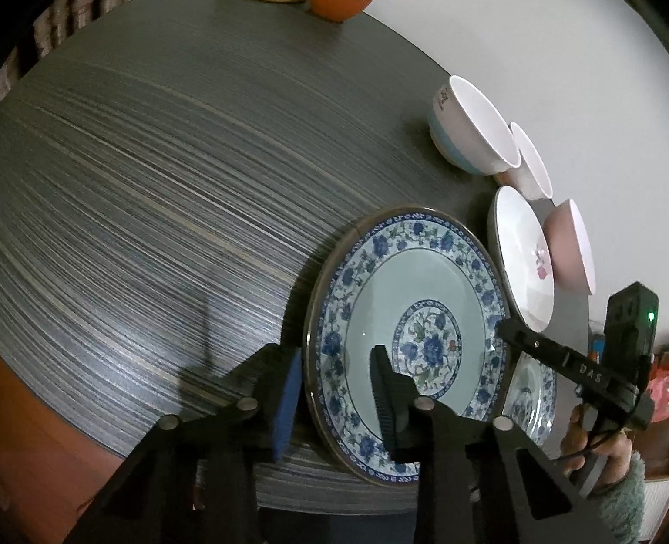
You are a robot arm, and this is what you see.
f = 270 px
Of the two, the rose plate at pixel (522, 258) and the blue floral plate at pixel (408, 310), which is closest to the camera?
The blue floral plate
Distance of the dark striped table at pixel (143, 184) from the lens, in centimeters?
10.4cm
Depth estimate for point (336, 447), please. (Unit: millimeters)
108mm
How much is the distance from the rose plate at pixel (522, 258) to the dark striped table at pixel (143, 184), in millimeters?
348mm
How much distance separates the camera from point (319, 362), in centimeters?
11.7cm
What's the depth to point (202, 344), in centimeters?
10.5cm
